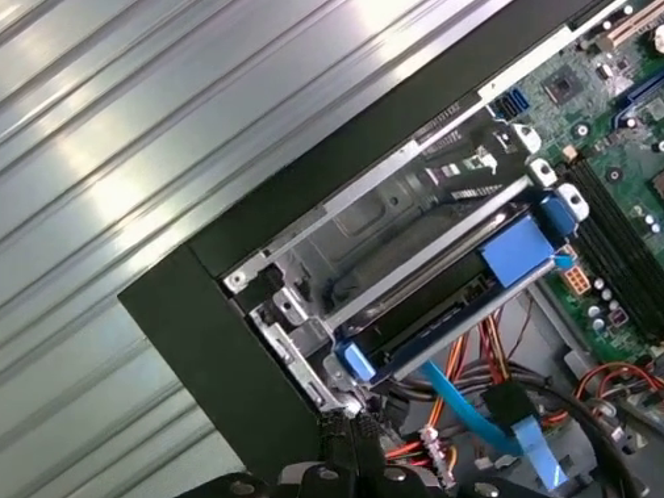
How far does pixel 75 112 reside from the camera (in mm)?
368

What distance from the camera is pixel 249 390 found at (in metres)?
0.211

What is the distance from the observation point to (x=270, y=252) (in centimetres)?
21.3

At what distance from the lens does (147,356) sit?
38.4 cm

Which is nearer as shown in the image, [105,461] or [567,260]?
[567,260]

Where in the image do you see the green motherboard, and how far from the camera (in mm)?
(622,104), 368 mm

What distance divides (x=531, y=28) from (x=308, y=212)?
11.5cm

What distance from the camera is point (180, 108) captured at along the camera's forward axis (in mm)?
373

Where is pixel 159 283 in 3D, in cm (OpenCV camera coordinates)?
(-6.9, 1.4, 20.5)

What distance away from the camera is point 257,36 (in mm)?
371

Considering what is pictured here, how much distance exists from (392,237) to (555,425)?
16.1 cm

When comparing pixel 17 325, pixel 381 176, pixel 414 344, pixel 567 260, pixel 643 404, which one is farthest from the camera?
pixel 17 325

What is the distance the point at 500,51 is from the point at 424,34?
18.9 cm

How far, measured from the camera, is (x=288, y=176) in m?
0.204

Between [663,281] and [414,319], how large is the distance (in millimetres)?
240

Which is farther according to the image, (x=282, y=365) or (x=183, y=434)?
(x=183, y=434)

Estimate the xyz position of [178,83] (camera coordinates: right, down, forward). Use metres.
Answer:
(-0.113, -0.121, 0.370)

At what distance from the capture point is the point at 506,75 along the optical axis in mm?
212

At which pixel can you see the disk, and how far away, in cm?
(516, 256), 22.8 cm
